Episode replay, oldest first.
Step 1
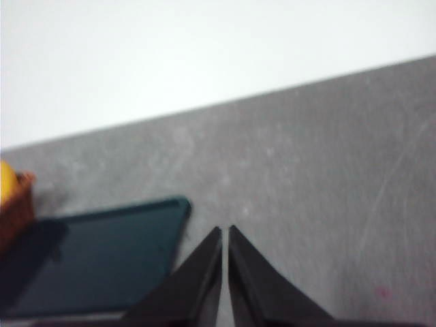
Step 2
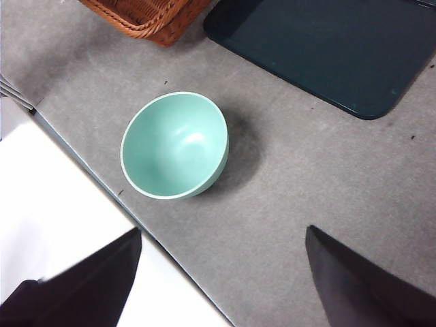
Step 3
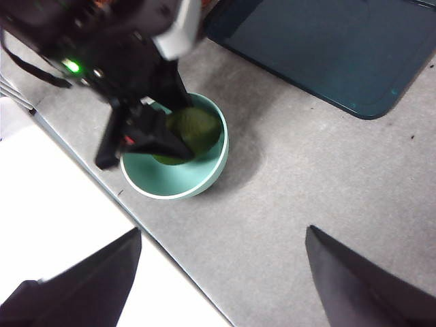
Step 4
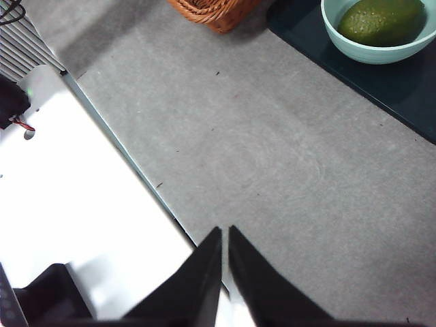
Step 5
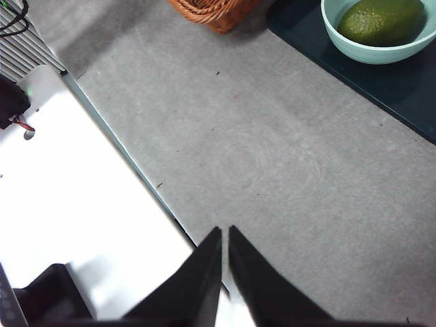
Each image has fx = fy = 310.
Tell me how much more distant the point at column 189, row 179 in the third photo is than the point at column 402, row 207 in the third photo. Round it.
That's about 6 cm.
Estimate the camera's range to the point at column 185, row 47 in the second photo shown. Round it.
Looks like 43 cm.
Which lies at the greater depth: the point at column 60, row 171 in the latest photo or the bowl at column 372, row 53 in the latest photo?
The point at column 60, row 171 in the latest photo is deeper.
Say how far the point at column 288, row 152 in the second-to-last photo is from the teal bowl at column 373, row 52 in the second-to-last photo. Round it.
About 12 cm.
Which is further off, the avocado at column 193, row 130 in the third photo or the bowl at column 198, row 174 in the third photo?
I'd go with the bowl.
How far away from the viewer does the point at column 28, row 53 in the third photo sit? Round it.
Close to 52 cm.
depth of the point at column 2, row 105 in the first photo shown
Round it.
81 cm, roughly.
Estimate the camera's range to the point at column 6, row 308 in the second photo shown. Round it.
It's about 7 cm away.
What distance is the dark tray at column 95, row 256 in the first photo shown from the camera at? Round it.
I'd estimate 37 cm.
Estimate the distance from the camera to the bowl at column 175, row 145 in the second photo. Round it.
Its depth is about 38 cm.
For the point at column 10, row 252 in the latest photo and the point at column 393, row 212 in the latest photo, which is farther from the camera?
the point at column 10, row 252 in the latest photo
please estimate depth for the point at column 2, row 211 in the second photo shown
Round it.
It's roughly 42 cm from the lens.
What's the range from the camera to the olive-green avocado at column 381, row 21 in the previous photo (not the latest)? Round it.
The olive-green avocado at column 381, row 21 in the previous photo (not the latest) sits about 29 cm away.
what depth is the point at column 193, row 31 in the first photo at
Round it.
It's about 66 cm away.
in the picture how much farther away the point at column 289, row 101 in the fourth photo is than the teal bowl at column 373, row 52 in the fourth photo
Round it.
Estimated 7 cm.
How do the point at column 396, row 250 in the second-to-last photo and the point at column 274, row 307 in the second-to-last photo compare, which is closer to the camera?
The nearer one is the point at column 274, row 307 in the second-to-last photo.
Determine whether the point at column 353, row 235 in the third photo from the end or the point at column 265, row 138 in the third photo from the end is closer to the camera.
That's the point at column 353, row 235 in the third photo from the end.
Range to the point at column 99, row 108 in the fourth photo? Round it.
The depth is 42 cm.
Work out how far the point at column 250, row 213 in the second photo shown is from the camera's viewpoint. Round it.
Its depth is about 33 cm.
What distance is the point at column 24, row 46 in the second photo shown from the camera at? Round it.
Roughly 53 cm.
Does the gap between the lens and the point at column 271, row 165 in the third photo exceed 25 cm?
yes
